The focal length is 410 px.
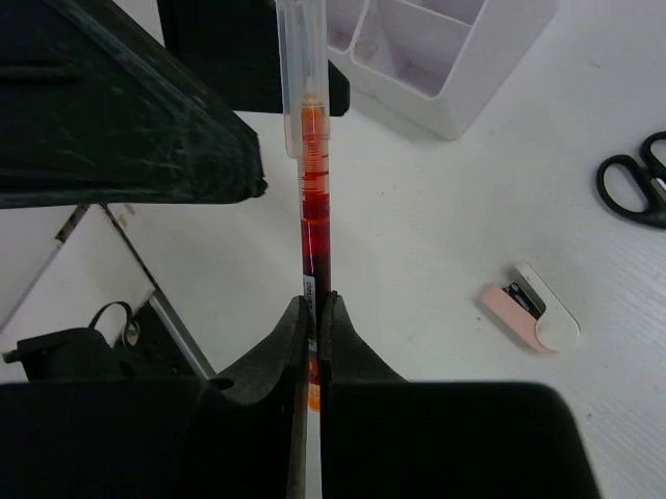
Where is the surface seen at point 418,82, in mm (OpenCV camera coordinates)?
(77, -156, 376)

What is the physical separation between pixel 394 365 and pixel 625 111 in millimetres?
258

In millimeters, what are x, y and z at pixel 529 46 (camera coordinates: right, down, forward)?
(161, -171, 337)

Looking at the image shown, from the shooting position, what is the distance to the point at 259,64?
161 millimetres

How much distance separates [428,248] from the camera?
1.128 ft

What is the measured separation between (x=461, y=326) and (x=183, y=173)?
281 millimetres

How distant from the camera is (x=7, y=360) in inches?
12.10

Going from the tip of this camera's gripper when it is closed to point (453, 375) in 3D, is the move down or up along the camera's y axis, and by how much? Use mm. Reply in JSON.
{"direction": "down", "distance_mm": 75}

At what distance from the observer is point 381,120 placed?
39.2cm

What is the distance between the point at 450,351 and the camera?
12.54 inches

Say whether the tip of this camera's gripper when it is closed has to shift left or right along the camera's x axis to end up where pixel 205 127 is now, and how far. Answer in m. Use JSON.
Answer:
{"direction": "left", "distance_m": 0.018}

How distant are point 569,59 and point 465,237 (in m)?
0.164

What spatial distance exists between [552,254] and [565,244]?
1.1 cm

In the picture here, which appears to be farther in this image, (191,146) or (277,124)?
(277,124)

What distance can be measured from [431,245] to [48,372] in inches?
12.47

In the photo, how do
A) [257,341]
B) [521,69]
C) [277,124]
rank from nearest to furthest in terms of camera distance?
[521,69] < [257,341] < [277,124]

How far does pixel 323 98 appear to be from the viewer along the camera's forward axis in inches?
4.74

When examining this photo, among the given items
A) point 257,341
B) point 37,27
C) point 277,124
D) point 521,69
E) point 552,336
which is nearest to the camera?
point 37,27

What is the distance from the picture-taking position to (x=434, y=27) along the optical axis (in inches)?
11.82

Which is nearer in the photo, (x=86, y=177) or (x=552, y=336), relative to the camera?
(x=86, y=177)

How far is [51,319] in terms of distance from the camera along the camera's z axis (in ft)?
1.844

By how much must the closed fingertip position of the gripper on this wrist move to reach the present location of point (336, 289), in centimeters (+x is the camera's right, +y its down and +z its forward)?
(0.7, 1.5, 22.7)

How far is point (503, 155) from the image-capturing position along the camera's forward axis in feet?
1.090

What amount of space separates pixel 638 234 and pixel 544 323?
0.301 feet

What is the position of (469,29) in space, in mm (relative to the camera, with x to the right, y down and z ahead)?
(91, -150, 274)

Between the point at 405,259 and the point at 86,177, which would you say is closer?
the point at 86,177

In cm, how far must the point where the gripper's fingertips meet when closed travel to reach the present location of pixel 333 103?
8.0
